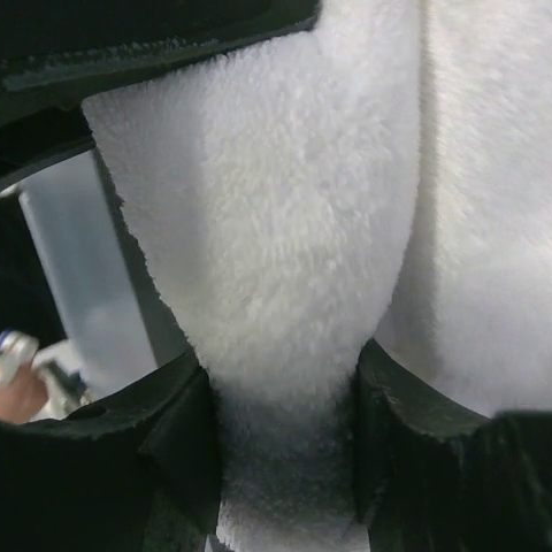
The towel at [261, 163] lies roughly 7 cm from the fingertips.
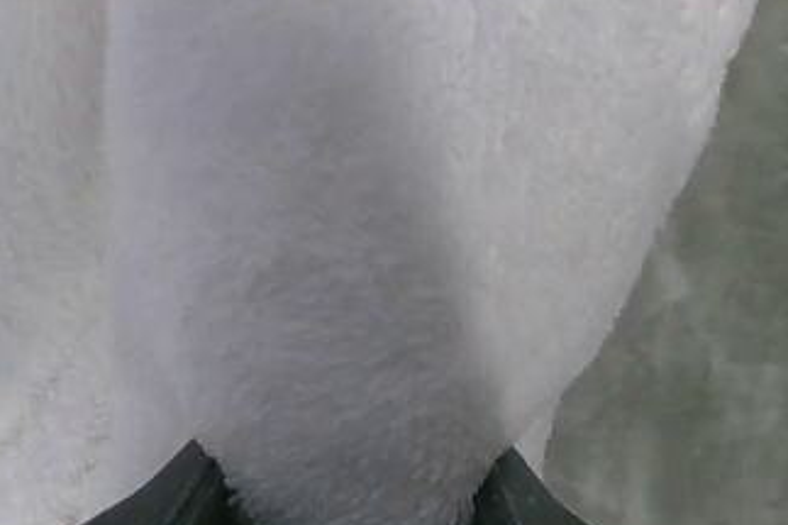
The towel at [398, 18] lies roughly 7 cm from the fingertips.
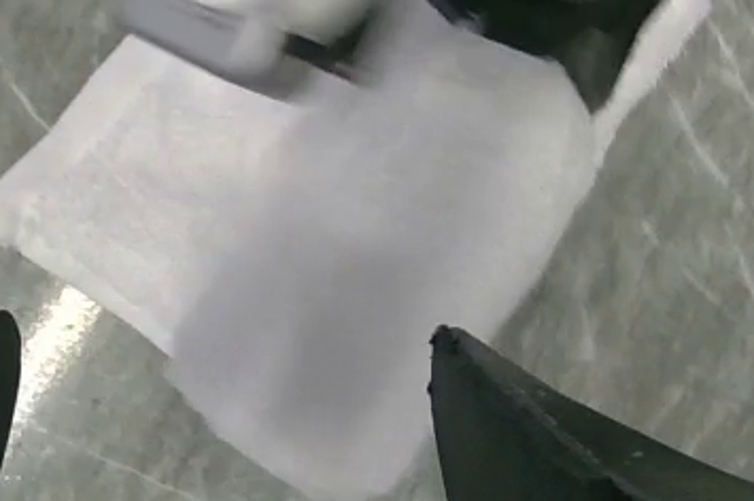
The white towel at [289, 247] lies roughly 17 cm from the fingertips.
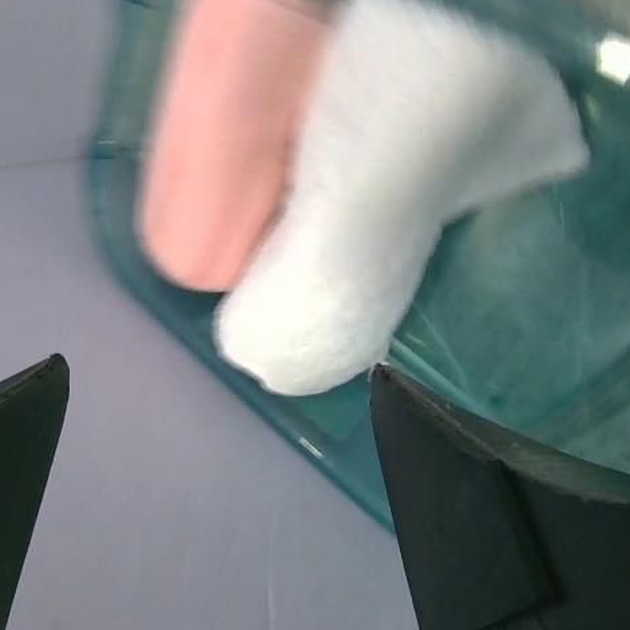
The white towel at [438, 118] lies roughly 16 cm from the fingertips.
